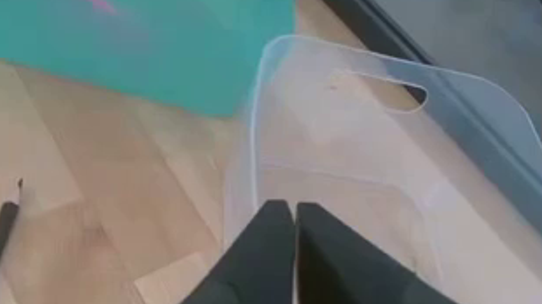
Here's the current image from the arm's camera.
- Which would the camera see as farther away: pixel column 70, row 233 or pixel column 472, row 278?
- Of pixel column 70, row 233 and pixel column 472, row 278, the camera is farther from pixel column 472, row 278.
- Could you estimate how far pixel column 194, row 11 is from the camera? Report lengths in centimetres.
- As far as I can tell, pixel column 194, row 11 is 38.5 cm from the camera.
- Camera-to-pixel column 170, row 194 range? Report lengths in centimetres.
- The distance from the camera to pixel column 170, row 194 is 28.7 cm.
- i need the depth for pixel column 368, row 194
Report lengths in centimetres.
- Pixel column 368, row 194 is at a depth of 33.6 cm.
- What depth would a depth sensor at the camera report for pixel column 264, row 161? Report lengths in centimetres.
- The distance from the camera to pixel column 264, row 161 is 32.3 cm.
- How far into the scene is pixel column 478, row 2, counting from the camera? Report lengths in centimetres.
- The depth of pixel column 478, row 2 is 216.3 cm.
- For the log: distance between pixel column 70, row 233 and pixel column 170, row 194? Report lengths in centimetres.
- Straight-line distance, pixel column 70, row 233 to pixel column 170, row 194: 5.4 cm.
